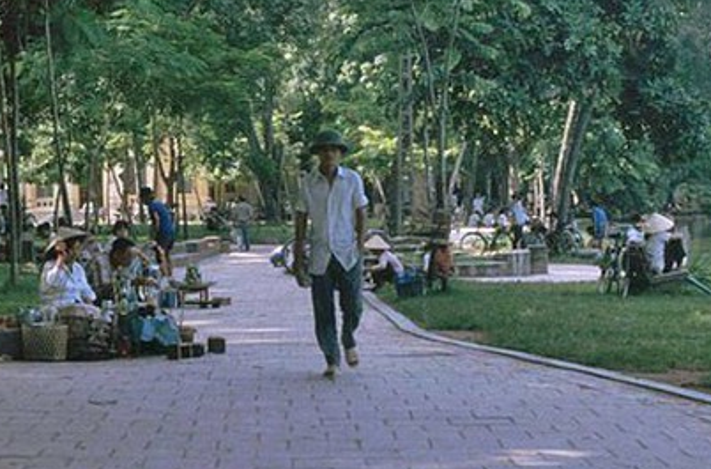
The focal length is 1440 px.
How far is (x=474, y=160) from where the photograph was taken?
47.3 metres

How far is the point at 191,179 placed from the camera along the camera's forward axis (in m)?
76.7

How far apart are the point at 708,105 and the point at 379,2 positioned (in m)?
16.0

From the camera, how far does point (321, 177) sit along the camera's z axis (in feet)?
32.4

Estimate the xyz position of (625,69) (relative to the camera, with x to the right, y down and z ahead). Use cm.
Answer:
(638, -390, 3467)

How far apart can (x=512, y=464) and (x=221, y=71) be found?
2231 cm

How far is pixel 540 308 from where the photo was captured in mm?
15906

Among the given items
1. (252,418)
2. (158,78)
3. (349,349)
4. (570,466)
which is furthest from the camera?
(158,78)

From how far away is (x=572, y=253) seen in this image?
3422 centimetres

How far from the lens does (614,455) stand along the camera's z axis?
716cm

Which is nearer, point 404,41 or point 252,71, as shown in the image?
point 404,41

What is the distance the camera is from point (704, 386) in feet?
32.7

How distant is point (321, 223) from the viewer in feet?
32.1

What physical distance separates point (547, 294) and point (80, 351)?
28.3 ft

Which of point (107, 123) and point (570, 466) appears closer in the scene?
point (570, 466)

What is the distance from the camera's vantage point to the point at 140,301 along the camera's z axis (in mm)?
12283

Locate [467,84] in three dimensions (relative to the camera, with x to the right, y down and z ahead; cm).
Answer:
(223, -300, 2893)

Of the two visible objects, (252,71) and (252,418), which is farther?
(252,71)

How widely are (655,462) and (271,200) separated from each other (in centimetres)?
4533

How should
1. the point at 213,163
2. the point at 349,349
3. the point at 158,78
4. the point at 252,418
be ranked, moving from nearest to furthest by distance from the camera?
the point at 252,418 < the point at 349,349 < the point at 158,78 < the point at 213,163

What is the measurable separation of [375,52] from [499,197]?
35.7 m

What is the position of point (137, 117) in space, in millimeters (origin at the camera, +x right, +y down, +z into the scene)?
(-4601, -2463, 30076)

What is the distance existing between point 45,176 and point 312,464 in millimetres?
44297
